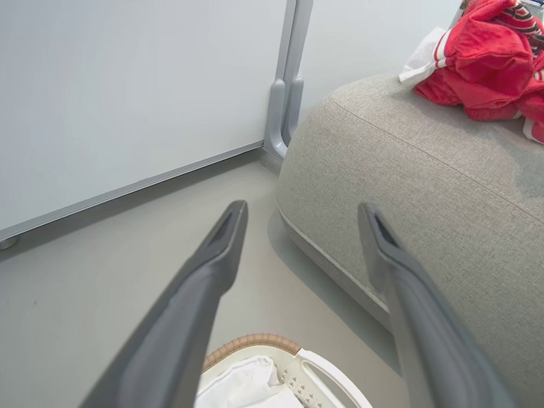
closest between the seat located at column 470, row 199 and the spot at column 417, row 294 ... spot at column 417, row 294
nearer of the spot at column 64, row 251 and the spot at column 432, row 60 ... spot at column 432, row 60
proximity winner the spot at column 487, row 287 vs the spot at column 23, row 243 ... spot at column 487, row 287
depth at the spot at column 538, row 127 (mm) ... 294
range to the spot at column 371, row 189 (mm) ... 337
